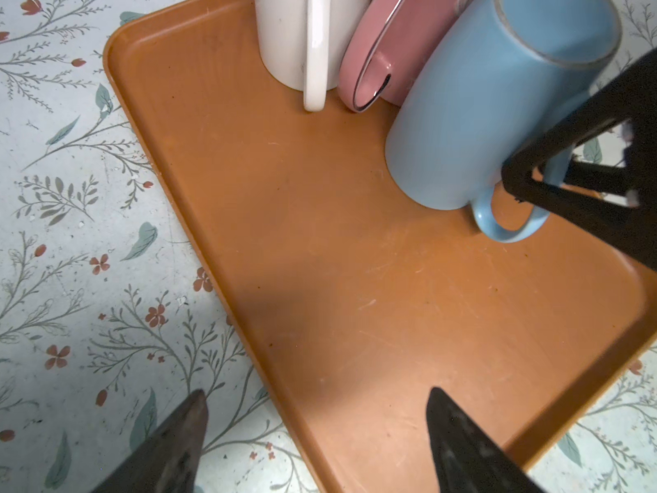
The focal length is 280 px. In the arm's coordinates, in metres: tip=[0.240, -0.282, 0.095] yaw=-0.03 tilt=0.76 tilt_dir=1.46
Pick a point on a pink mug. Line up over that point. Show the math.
Pink mug: pixel (402, 50)
Spot straight below the gripper: (304, 375)
Offset right in the picture: about 0.059 m
Offset up in the picture: about 0.187 m
Picture right, in the arm's axes = (cos(yaw), sin(yaw)) = (cos(-0.03), sin(-0.03)) = (1.000, -0.030)
Picture up, in the arm's axes = (-sin(yaw), cos(yaw)) = (0.030, 1.000)
Move = offset right * picture right + offset up * picture up = 0.059 * (1.000, -0.030) + 0.187 * (0.030, 1.000) = (0.065, 0.185) m
New position = tip + move = (0.240, -0.282) + (0.065, 0.185) = (0.305, -0.097) m
Distance to move = sqrt(0.065^2 + 0.185^2) = 0.196 m
Lined up already (within 0.02 m)? 0.196 >= 0.02, so no
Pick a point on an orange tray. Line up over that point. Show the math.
Orange tray: pixel (377, 303)
Spot straight below the gripper: (304, 375)
Offset right in the picture: about 0.049 m
Offset up in the picture: about 0.041 m
Picture right, in the arm's axes = (cos(yaw), sin(yaw)) = (cos(-0.03), sin(-0.03)) = (1.000, -0.030)
Picture up, in the arm's axes = (-sin(yaw), cos(yaw)) = (0.030, 1.000)
Move = offset right * picture right + offset up * picture up = 0.049 * (1.000, -0.030) + 0.041 * (0.030, 1.000) = (0.050, 0.040) m
New position = tip + move = (0.240, -0.282) + (0.050, 0.040) = (0.290, -0.242) m
Distance to move = sqrt(0.050^2 + 0.040^2) = 0.064 m
Lined up already (within 0.02 m)? 0.064 >= 0.02, so no
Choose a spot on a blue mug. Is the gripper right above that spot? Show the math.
Blue mug: pixel (511, 69)
Spot straight below the gripper: (304, 375)
Offset right in the picture: about 0.082 m
Offset up in the picture: about 0.124 m
Picture right, in the arm's axes = (cos(yaw), sin(yaw)) = (cos(-0.03), sin(-0.03)) = (1.000, -0.030)
Picture up, in the arm's axes = (-sin(yaw), cos(yaw)) = (0.030, 1.000)
Move = offset right * picture right + offset up * picture up = 0.082 * (1.000, -0.030) + 0.124 * (0.030, 1.000) = (0.086, 0.122) m
New position = tip + move = (0.240, -0.282) + (0.086, 0.122) = (0.326, -0.160) m
Distance to move = sqrt(0.086^2 + 0.122^2) = 0.149 m
Lined up (within 0.02 m)? 0.149 >= 0.02, so no
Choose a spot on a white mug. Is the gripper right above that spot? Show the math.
White mug: pixel (290, 19)
Spot straight below the gripper: (304, 375)
Offset right in the picture: about -0.014 m
Offset up in the picture: about 0.202 m
Picture right, in the arm's axes = (cos(yaw), sin(yaw)) = (cos(-0.03), sin(-0.03)) = (1.000, -0.030)
Picture up, in the arm's axes = (-sin(yaw), cos(yaw)) = (0.030, 1.000)
Move = offset right * picture right + offset up * picture up = -0.014 * (1.000, -0.030) + 0.202 * (0.030, 1.000) = (-0.008, 0.202) m
New position = tip + move = (0.240, -0.282) + (-0.008, 0.202) = (0.232, -0.080) m
Distance to move = sqrt((-0.008)^2 + 0.202^2) = 0.202 m
Lined up (within 0.02 m)? 0.202 >= 0.02, so no
